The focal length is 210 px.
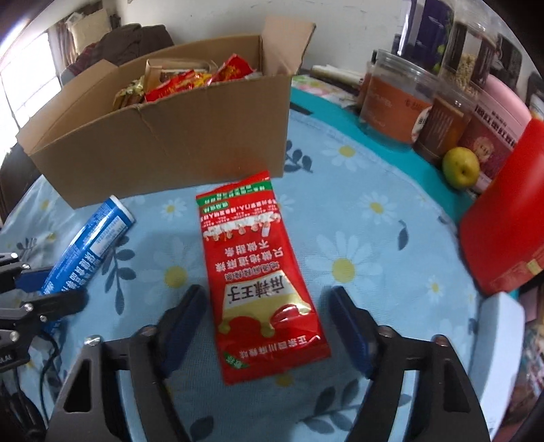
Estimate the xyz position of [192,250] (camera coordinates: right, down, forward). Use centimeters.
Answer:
(-5.0, 1.2, 13.3)

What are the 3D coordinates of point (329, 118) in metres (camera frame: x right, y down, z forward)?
(0.080, -0.148, 0.235)

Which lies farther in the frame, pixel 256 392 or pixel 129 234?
pixel 129 234

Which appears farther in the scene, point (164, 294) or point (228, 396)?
point (164, 294)

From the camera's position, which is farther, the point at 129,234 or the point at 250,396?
the point at 129,234

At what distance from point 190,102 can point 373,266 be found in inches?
5.96

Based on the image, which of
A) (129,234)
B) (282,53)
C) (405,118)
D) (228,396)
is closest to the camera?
(228,396)

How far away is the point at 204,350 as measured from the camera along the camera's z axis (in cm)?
10.1

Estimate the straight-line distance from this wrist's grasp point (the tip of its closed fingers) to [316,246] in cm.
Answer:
4.1

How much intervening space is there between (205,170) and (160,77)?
7.20 inches

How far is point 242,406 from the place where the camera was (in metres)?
0.08

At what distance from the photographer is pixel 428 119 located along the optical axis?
16.9 centimetres

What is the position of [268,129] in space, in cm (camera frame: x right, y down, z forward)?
(0.0, -6.7, 12.5)

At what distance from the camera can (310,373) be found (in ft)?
0.31

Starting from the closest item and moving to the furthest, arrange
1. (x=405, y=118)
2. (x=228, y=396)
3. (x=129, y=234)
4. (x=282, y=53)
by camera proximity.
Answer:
(x=228, y=396) → (x=282, y=53) → (x=129, y=234) → (x=405, y=118)

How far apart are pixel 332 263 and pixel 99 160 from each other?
7.22 inches

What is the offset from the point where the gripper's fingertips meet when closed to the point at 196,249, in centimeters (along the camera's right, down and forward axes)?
(-4.9, -2.5, 0.4)

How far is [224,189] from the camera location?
14.8cm

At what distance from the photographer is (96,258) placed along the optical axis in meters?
0.12

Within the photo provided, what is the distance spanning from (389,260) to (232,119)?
0.457 feet

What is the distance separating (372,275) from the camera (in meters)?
0.12

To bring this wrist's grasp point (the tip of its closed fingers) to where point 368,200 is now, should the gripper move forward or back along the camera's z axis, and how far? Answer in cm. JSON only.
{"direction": "forward", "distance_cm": 2.7}

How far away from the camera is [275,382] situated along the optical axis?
9.2cm

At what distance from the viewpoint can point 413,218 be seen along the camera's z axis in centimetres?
14.8

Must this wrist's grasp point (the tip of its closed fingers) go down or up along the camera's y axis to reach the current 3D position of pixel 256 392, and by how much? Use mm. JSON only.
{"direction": "down", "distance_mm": 50}

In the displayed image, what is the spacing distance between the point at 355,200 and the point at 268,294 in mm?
102

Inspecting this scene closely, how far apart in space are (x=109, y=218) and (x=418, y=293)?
8.96 inches
